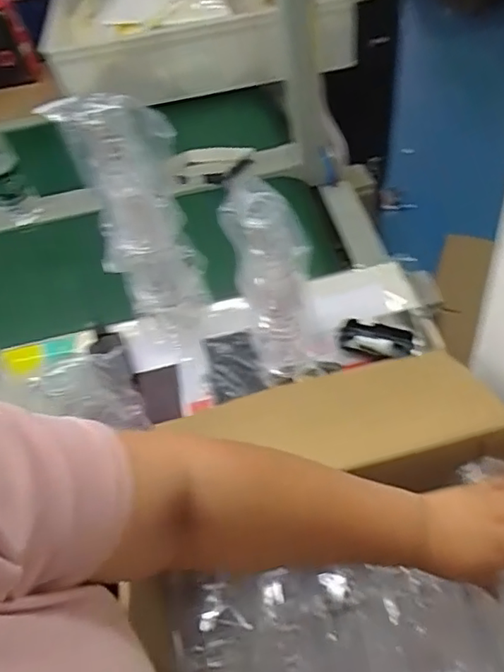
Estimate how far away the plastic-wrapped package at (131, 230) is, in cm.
71.6
